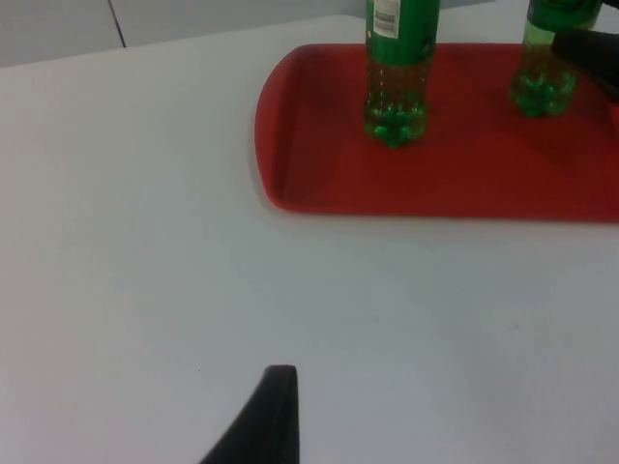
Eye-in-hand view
i need the depth for the point at (x=122, y=239)
I need it in cm.
About 52.1 centimetres
Tell me if the point at (x=91, y=413) is beyond 30 centimetres from the camera. Write 1 for yes and 0 for no.
1
How far is the point at (x=445, y=448) from where the picture was taken (cm)?
About 39.2 centimetres
Tell me how far into the scene the point at (x=180, y=239) sits, measured from the camera. I need it in cm.
About 51.8 centimetres
